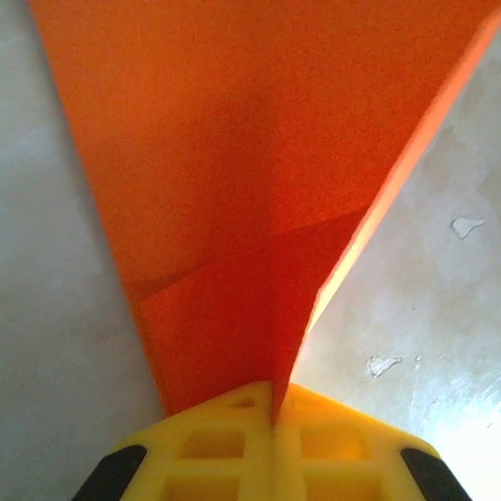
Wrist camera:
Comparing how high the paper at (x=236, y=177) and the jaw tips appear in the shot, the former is higher.
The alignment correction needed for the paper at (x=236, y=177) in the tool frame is 1 centimetre left and 5 centimetres up.
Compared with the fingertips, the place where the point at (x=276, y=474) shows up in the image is lower.
